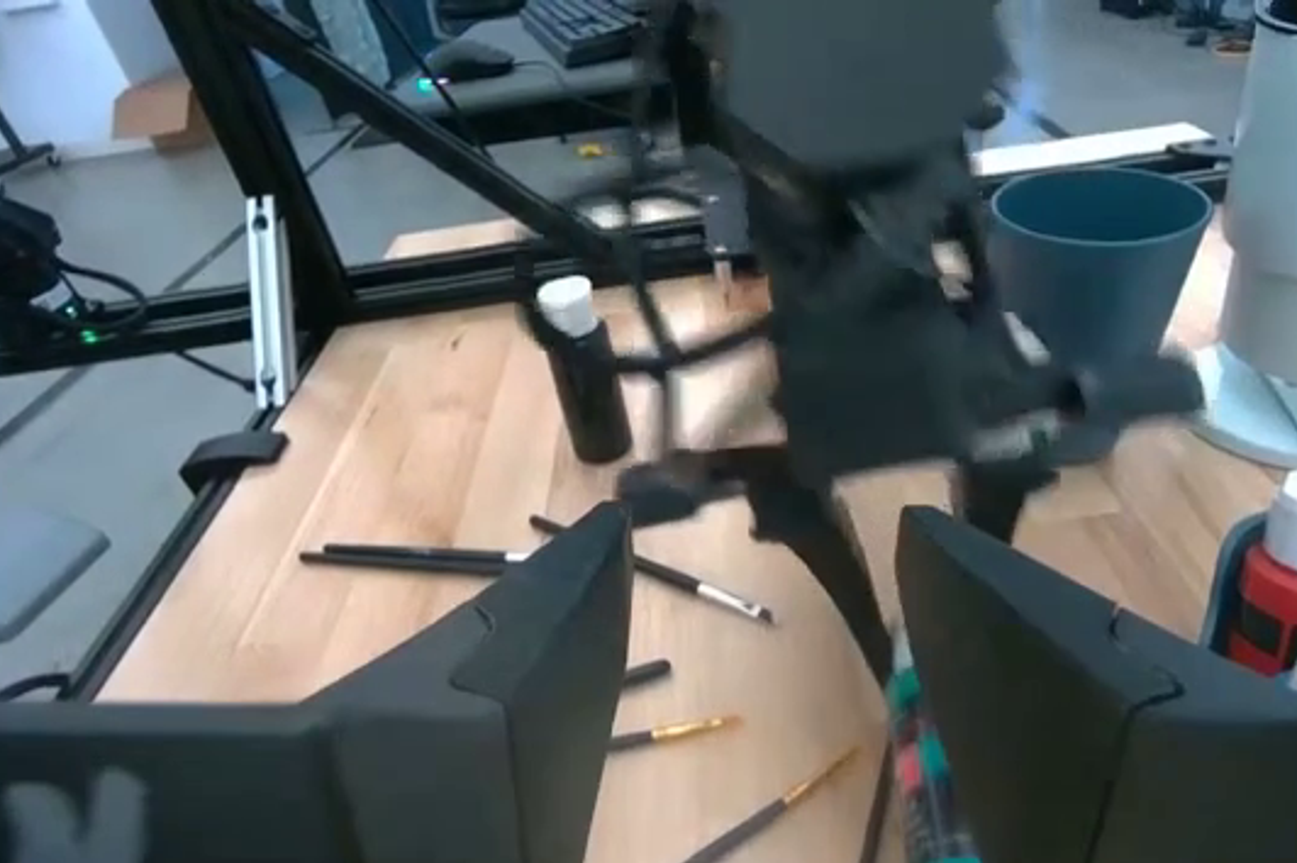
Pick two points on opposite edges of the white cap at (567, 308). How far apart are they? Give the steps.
Physical span ≈ 3.1 cm
Opposite edges: (561, 277), (573, 337)
Span in the image = √((573 − 561)² + (337 − 277)²) = 61 px
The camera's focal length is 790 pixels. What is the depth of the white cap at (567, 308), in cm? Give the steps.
Distance = focal length × physical span / span in the image = 790 × 3.1 / 61 = 40.1 cm
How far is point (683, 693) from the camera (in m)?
0.31
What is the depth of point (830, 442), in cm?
19.8
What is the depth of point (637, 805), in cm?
27.7
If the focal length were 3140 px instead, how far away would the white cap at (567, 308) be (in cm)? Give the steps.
Distance = focal length × physical span / span in the image = 3140 × 3.1 / 61 = 159.6 cm
